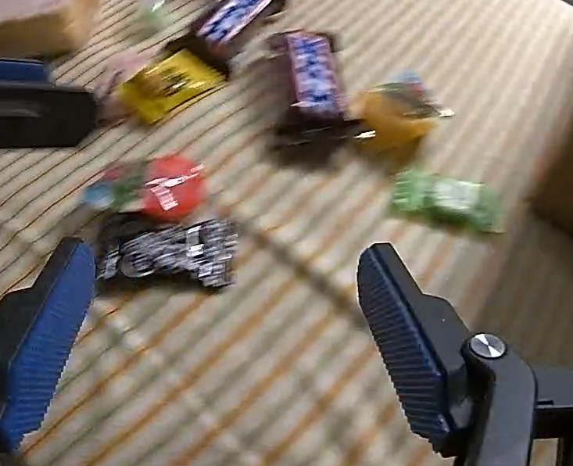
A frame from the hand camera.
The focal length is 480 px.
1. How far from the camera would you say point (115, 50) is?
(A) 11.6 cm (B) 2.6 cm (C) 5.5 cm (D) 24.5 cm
(D)
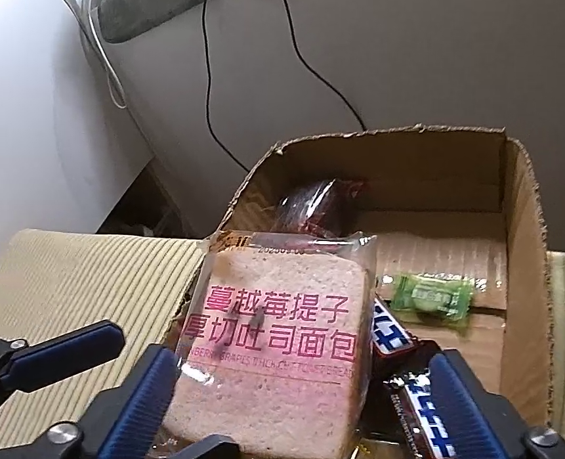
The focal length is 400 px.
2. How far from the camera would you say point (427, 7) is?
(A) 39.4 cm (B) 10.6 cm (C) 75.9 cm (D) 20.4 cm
(A)
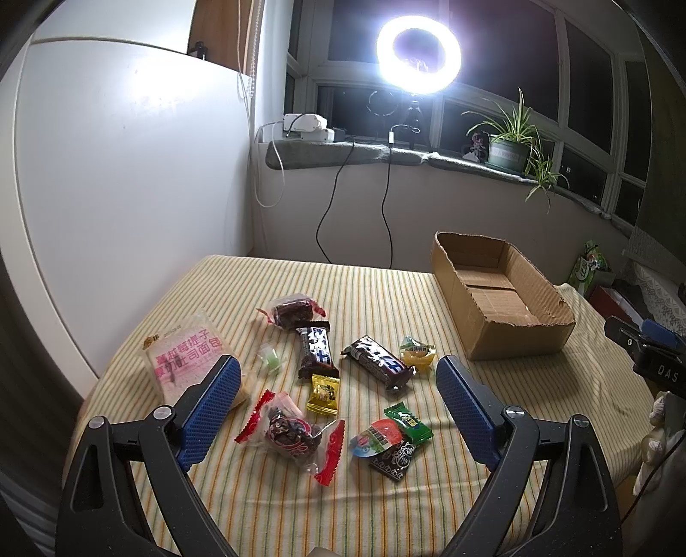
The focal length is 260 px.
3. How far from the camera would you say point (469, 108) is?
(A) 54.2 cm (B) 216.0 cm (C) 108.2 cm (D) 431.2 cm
(C)
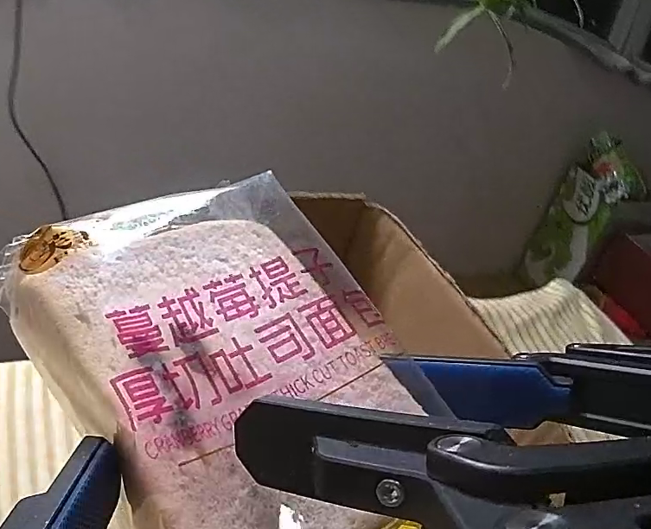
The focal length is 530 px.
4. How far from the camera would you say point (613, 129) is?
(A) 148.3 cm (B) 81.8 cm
(B)
